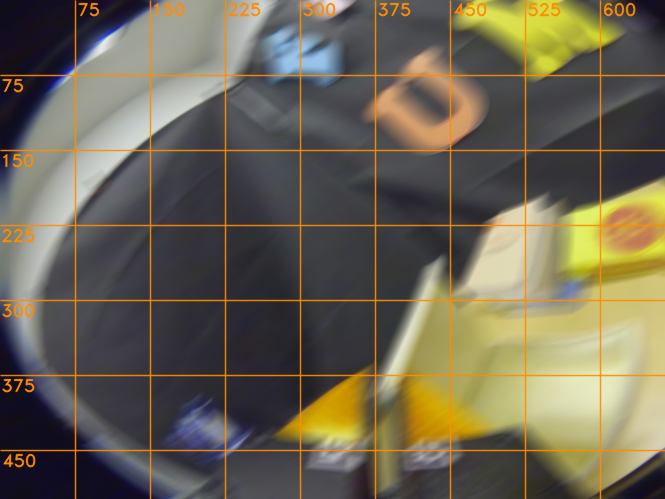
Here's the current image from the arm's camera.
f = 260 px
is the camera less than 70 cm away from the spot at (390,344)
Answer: no
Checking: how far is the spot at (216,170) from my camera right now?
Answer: The range from the camera to the spot at (216,170) is 102.4 cm.
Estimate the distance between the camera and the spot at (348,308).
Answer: The spot at (348,308) lies at roughly 93.8 cm from the camera.
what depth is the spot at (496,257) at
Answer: From the viewpoint of this photo, the spot at (496,257) is 49.3 cm away.
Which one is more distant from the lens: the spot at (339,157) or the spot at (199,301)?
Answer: When the spot at (339,157) and the spot at (199,301) are compared by camera distance, the farther is the spot at (339,157).
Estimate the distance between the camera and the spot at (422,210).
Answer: The estimated depth of the spot at (422,210) from the camera is 94.7 cm.
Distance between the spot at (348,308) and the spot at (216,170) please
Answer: A straight line from the spot at (348,308) to the spot at (216,170) would be 86.8 cm long.
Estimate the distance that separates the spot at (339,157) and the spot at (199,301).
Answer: Measured in 3D, the distance from the spot at (339,157) to the spot at (199,301) is 83.9 cm.
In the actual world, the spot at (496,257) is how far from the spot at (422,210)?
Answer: The vector from the spot at (496,257) to the spot at (422,210) has a length of 49.4 cm.
